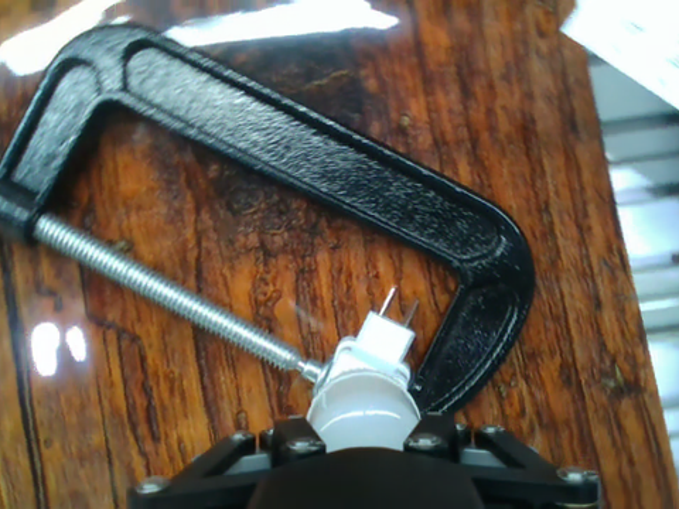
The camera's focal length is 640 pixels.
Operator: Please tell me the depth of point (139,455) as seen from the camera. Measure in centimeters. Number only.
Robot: 37.5
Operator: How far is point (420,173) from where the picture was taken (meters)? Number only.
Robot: 0.347
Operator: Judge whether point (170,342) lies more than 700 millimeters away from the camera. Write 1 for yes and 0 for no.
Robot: 0
